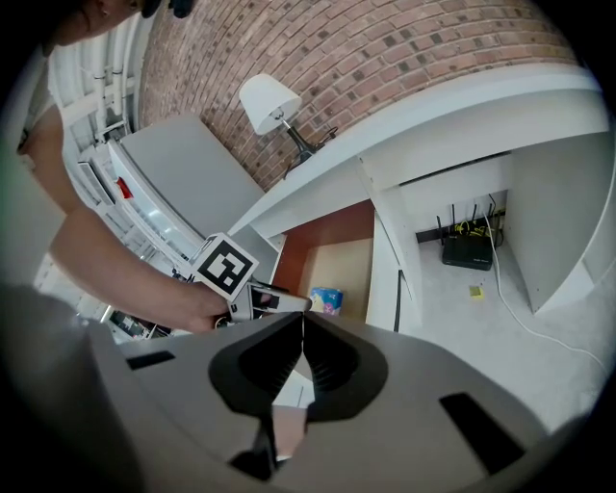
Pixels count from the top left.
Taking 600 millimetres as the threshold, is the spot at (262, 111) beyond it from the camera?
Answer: No
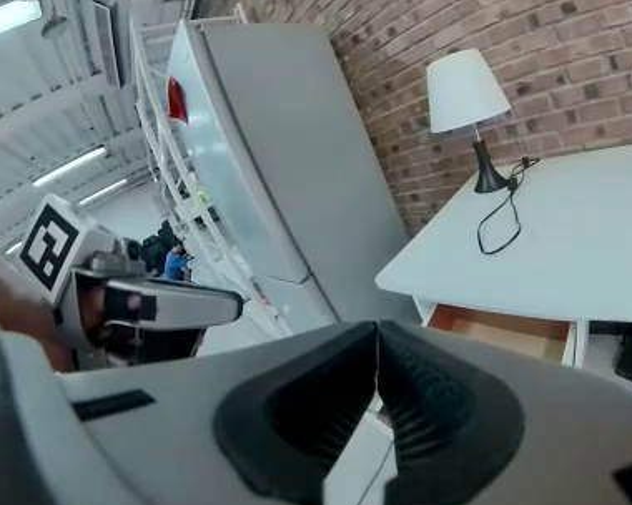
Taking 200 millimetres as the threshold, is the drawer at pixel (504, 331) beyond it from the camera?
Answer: Yes
